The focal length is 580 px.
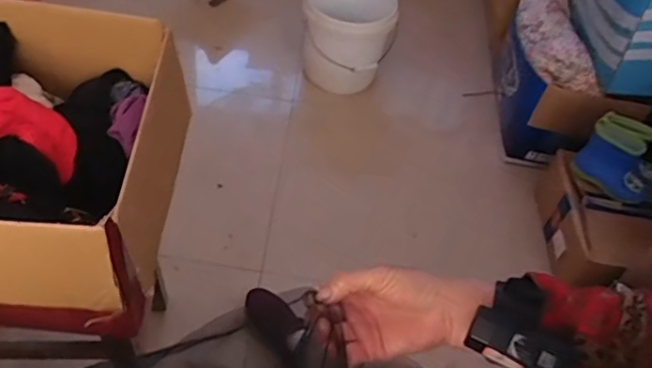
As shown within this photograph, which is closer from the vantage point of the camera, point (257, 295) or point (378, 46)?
point (257, 295)

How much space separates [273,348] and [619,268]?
69.1cm

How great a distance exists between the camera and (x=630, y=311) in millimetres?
443

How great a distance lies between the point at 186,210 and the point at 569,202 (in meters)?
0.85

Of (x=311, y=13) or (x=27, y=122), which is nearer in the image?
(x=27, y=122)

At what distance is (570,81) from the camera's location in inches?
54.36

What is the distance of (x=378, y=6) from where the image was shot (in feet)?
5.28

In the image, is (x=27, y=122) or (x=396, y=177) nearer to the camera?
(x=27, y=122)

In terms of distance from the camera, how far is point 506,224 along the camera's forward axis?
1.82 m

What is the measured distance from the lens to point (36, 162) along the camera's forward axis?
62.1cm

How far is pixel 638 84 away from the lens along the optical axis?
1.34 metres

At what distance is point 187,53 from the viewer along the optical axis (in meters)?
1.98

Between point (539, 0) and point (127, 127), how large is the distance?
1.21 meters

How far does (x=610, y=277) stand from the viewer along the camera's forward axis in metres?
1.22

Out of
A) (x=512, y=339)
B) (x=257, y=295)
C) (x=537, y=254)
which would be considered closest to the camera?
(x=512, y=339)

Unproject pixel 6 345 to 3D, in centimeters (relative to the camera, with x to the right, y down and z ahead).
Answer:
(-50.3, 25.4, 88.1)

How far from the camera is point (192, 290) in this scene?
1.26 m

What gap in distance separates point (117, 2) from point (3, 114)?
1.53 meters

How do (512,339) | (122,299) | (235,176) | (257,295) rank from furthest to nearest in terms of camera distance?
1. (235,176)
2. (257,295)
3. (122,299)
4. (512,339)

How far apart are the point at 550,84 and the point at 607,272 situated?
444 mm

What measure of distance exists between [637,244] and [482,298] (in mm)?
846

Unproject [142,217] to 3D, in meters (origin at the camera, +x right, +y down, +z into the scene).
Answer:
(-0.190, 0.034, 0.587)

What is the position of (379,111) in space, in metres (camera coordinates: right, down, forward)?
(0.151, -0.212, 1.718)
